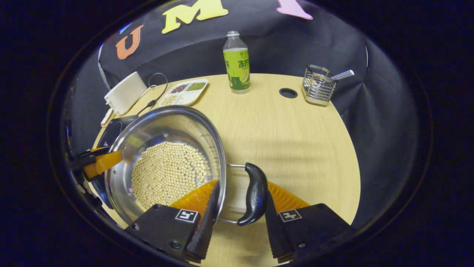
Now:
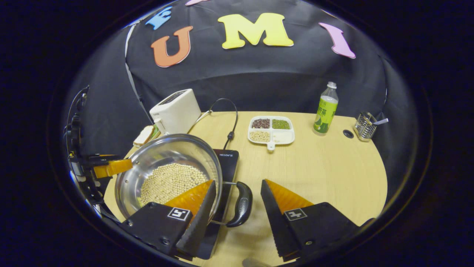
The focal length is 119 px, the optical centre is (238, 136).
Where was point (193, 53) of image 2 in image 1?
[141, 43]
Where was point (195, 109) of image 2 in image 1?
[140, 87]
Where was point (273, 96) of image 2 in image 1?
[209, 63]
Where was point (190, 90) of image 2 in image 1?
[135, 73]
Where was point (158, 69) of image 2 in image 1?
[119, 62]
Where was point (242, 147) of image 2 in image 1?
hidden
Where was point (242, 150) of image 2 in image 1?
hidden
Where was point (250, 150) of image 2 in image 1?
hidden
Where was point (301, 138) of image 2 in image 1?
[212, 97]
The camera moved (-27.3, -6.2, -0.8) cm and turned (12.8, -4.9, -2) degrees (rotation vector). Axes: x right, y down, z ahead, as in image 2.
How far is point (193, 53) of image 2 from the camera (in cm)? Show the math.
In image 1: (141, 43)
Lens distortion: too large to triangulate
Depth by eye ≈ 44.9 cm
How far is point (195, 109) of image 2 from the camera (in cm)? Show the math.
In image 1: (140, 87)
Lens distortion: too large to triangulate
Depth by eye ≈ 52.5 cm
